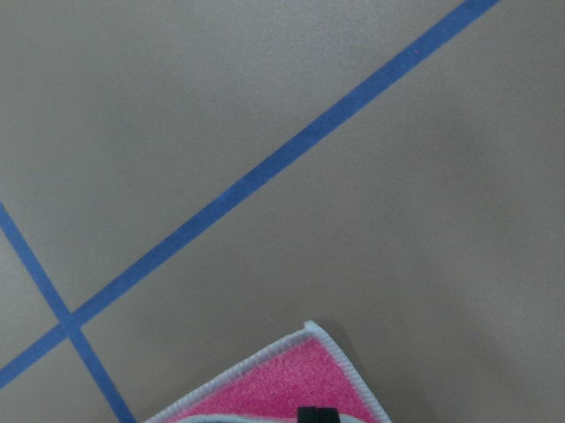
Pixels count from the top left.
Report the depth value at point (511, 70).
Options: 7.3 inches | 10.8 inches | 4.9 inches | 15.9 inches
7.3 inches

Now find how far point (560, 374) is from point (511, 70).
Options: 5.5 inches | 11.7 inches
5.5 inches

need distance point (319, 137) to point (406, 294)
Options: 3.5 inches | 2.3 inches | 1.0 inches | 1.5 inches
3.5 inches

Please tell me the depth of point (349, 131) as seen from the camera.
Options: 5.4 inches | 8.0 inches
8.0 inches

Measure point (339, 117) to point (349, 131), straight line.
0.3 inches.

